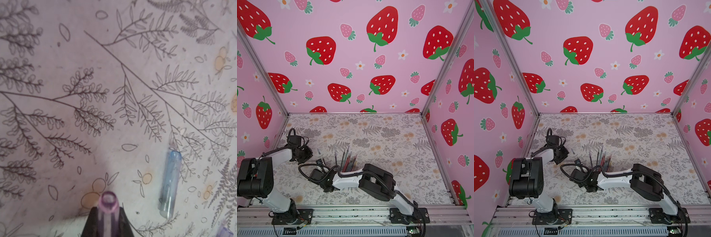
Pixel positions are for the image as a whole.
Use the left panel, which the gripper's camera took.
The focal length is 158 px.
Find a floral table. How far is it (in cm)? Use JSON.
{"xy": [10, 50], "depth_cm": 6.4}
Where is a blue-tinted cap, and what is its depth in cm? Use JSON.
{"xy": [169, 182], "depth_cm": 11.4}
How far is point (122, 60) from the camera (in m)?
0.085
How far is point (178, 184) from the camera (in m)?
0.119
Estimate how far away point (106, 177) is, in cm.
9.5
